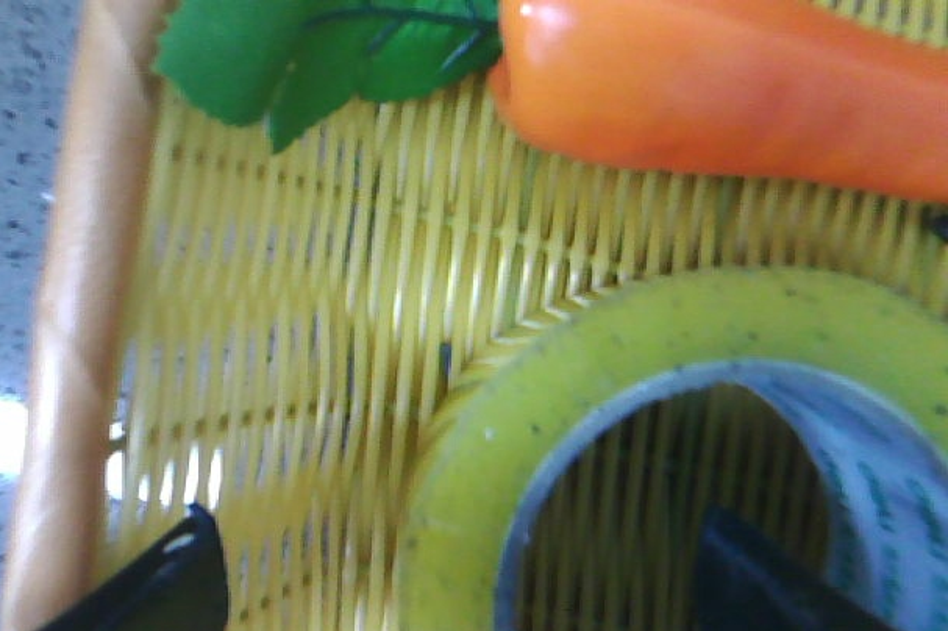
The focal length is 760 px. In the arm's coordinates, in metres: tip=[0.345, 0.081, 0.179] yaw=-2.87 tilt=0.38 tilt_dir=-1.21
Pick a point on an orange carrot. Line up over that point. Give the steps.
Orange carrot: pixel (731, 92)
Where the gripper would land: (459, 559)
Error right in the image ~ 0.052 m
Error up in the image ~ 0.079 m
Image right, in the arm's axes = (cos(yaw), sin(yaw)) = (cos(-2.87), sin(-2.87)) = (-0.963, -0.268)
Image up, in the arm's axes = (-sin(yaw), cos(yaw)) = (0.268, -0.963)
Move = error right * image right + error up * image up = 0.052 * (-0.963, -0.268) + 0.079 * (0.268, -0.963) = (-0.029, -0.090) m
Target = tip + move = (0.345, 0.081) + (-0.029, -0.090) = (0.316, -0.009) m
Distance to move = sqrt((-0.029)**2 + (-0.090)**2) = 0.095 m
Lined up to begin with (within 0.02 m)? 0.095 >= 0.02, so no
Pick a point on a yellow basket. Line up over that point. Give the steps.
Yellow basket: pixel (83, 311)
Where the gripper would land: (459, 559)
Error right in the image ~ -0.053 m
Error up in the image ~ 0.041 m
Image right, in the arm's axes = (cos(yaw), sin(yaw)) = (cos(-2.87), sin(-2.87)) = (-0.963, -0.268)
Image up, in the arm's axes = (-sin(yaw), cos(yaw)) = (0.268, -0.963)
Move = error right * image right + error up * image up = -0.053 * (-0.963, -0.268) + 0.041 * (0.268, -0.963) = (0.062, -0.025) m
Target = tip + move = (0.345, 0.081) + (0.062, -0.025) = (0.407, 0.056) m
Distance to move = sqrt(0.062**2 + (-0.025)**2) = 0.067 m
Lined up to begin with (within 0.02 m)? 0.067 >= 0.02, so no
